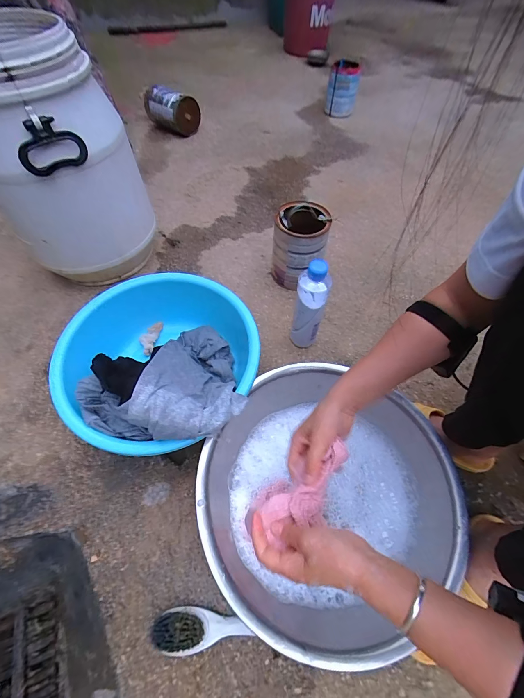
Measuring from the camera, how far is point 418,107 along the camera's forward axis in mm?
1353

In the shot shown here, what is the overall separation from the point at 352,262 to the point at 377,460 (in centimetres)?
52.8

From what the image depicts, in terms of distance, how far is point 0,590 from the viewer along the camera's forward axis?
0.48 m

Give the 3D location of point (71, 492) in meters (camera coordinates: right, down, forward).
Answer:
(-0.331, 0.250, 0.511)

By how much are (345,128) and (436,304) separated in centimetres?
118.6

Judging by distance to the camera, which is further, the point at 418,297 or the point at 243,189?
the point at 243,189

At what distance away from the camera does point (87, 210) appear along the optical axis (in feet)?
1.96

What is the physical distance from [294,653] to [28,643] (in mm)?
424

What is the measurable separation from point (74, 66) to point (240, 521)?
769 millimetres

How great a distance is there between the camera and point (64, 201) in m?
0.56

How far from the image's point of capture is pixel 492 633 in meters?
0.22

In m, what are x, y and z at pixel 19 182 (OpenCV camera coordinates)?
(-0.413, -0.284, 0.501)

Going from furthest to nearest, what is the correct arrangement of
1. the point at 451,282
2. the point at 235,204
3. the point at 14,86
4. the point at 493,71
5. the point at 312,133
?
1. the point at 493,71
2. the point at 312,133
3. the point at 235,204
4. the point at 14,86
5. the point at 451,282

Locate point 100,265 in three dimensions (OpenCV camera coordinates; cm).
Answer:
(-37.1, -19.2, 67.8)

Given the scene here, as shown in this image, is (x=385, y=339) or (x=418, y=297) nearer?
(x=385, y=339)

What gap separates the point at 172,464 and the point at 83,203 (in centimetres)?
53.4

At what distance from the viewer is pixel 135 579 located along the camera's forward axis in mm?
454

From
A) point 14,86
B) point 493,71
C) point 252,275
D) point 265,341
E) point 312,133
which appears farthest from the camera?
point 493,71

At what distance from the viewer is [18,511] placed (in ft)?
1.61

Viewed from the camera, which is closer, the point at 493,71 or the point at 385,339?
the point at 385,339

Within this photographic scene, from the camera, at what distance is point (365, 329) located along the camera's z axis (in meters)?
0.69

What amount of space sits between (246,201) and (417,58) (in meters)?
1.67

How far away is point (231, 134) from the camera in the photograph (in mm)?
1122
